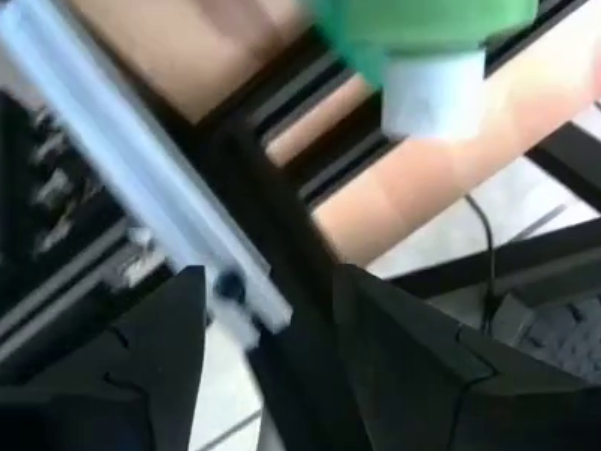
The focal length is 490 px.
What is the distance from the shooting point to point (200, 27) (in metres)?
0.18

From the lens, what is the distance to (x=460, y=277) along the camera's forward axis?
0.33m

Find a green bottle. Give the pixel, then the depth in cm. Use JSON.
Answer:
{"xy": [432, 2], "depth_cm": 12.2}

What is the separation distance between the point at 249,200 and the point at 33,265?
0.12 m

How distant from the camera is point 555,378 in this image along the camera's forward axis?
0.07m

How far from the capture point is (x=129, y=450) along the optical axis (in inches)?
2.02

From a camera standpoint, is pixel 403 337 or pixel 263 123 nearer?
pixel 403 337

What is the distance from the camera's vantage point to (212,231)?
14.4 cm

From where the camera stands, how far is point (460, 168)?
0.33 metres

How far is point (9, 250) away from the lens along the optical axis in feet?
0.75

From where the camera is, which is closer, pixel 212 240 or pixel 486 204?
pixel 212 240

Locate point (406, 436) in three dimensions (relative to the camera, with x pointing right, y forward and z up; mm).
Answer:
(16, 77, -32)

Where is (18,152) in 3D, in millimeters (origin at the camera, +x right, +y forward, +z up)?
(-175, 282, 46)

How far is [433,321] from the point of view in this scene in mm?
80

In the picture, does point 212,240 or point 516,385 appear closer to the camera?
point 516,385

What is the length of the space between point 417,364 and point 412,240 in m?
0.29

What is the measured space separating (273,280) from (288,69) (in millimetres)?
97

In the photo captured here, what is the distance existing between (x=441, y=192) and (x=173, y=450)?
0.29m
